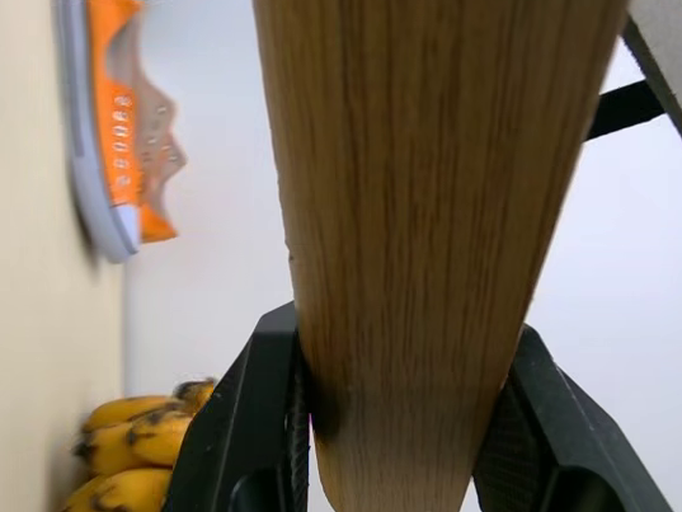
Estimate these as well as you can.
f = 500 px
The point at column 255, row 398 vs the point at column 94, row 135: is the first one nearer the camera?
yes
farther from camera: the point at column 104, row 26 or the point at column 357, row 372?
the point at column 104, row 26
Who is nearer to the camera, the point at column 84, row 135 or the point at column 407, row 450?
the point at column 407, row 450
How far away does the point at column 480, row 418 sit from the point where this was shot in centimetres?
~7.3 centimetres
